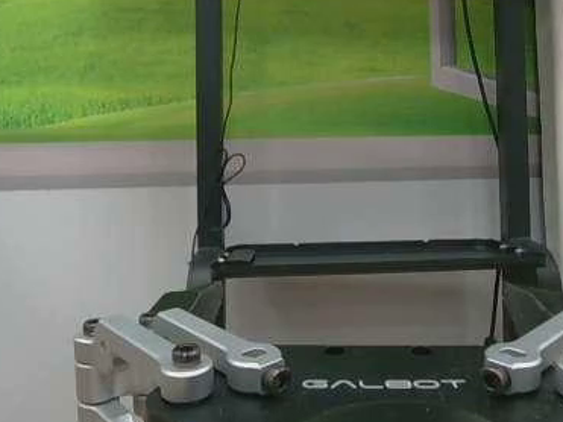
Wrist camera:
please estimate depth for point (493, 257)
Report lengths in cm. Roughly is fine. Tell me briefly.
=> The depth is 83cm.
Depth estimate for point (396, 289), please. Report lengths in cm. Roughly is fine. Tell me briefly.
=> Somewhere near 113cm.
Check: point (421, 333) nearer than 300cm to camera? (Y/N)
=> Y.
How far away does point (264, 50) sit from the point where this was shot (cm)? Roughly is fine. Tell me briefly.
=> That's 110cm.
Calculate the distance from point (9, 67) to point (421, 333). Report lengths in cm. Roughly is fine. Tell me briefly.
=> Looks like 90cm.
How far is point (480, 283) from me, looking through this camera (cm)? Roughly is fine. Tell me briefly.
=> That's 113cm.
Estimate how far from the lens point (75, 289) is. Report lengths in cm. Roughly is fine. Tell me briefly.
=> Maybe 112cm.
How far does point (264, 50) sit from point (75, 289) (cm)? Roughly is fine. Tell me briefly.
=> The distance is about 55cm.
